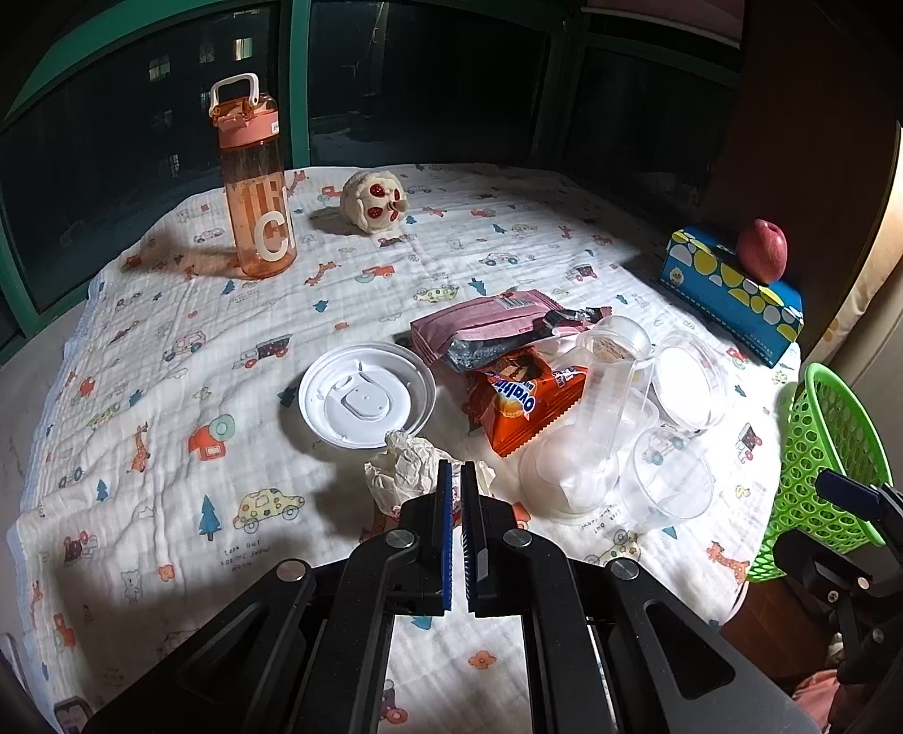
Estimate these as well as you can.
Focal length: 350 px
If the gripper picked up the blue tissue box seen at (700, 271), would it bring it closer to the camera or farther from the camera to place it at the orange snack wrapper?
closer
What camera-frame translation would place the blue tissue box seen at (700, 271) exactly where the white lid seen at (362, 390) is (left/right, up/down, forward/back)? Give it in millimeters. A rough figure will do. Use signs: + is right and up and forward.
-396, -154, -107
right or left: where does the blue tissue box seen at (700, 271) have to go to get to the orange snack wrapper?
left
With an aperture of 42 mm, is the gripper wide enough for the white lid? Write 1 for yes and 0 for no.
0
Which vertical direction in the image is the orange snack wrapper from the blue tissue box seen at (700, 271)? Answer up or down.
down
